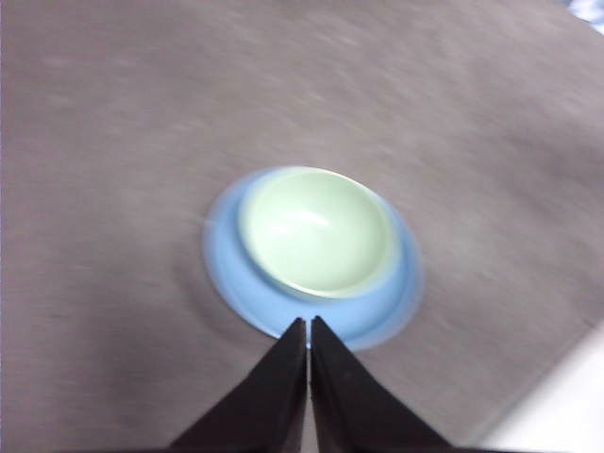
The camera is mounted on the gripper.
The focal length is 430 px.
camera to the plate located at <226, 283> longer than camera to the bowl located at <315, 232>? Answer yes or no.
No
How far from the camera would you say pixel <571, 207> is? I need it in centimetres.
Around 53.9 centimetres.
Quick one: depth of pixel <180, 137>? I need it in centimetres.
Depth: 49.3 centimetres.
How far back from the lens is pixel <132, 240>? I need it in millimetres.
The depth is 406 millimetres.
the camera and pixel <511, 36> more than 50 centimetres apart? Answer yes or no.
Yes
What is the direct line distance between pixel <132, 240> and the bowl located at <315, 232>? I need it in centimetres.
Just about 17.6 centimetres.
